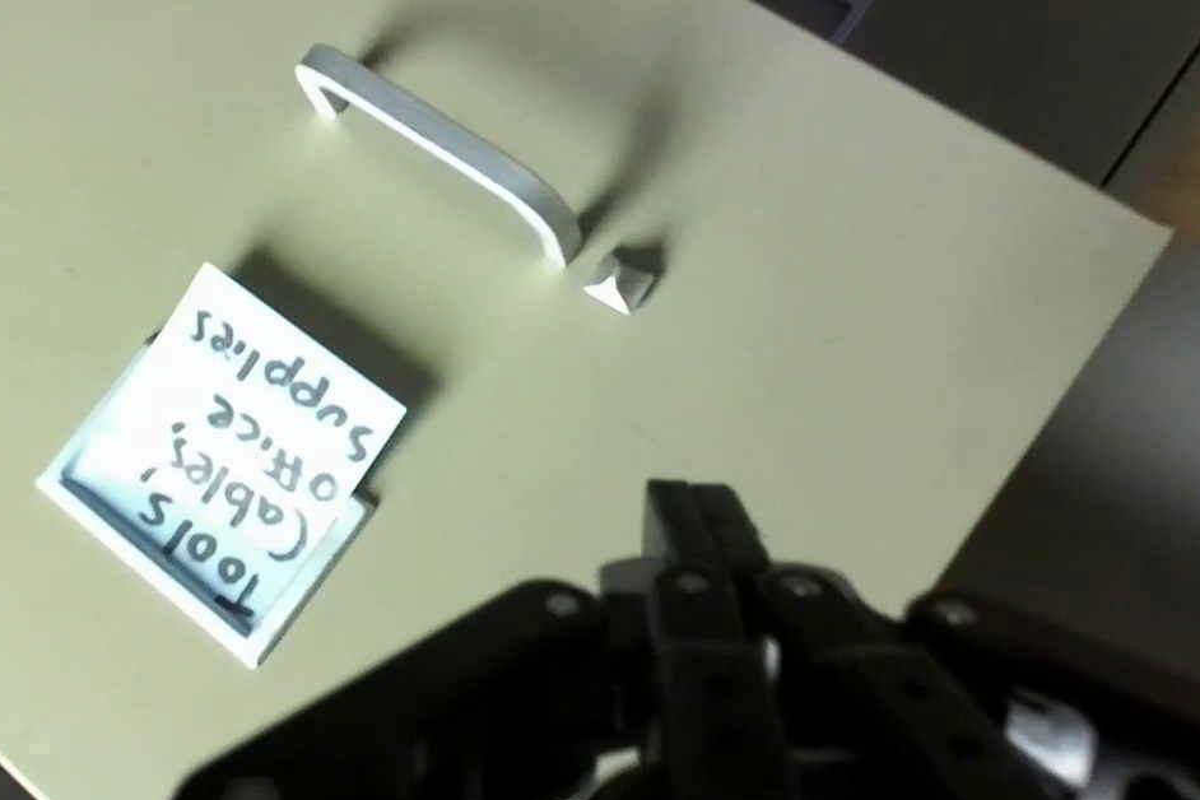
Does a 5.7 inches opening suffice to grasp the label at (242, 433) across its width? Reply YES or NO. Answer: YES
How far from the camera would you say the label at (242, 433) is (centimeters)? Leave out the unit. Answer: 26.6
